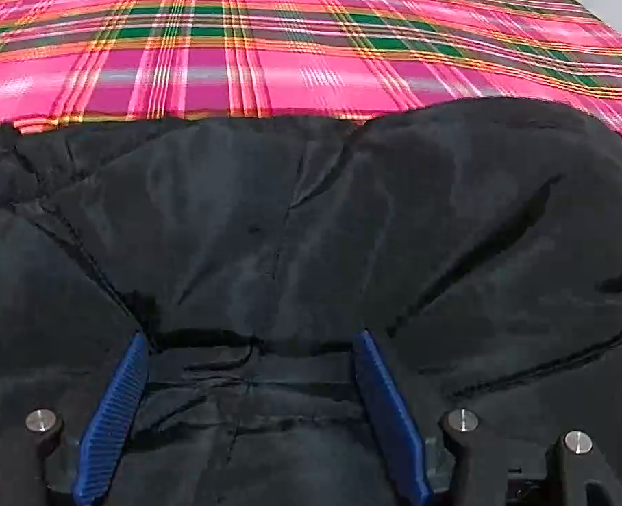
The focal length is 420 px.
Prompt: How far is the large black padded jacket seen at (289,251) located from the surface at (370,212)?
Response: Roughly 29 millimetres

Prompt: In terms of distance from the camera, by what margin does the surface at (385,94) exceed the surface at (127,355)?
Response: Roughly 244 millimetres

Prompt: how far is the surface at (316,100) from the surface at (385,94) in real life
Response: Roughly 66 millimetres

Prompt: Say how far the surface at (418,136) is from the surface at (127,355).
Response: Roughly 121 millimetres

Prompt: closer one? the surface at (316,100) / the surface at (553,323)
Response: The surface at (553,323)

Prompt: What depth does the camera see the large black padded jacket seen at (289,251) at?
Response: Roughly 128 millimetres

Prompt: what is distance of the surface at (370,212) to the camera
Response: Roughly 135 millimetres

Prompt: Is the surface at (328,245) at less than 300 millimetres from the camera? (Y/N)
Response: Y

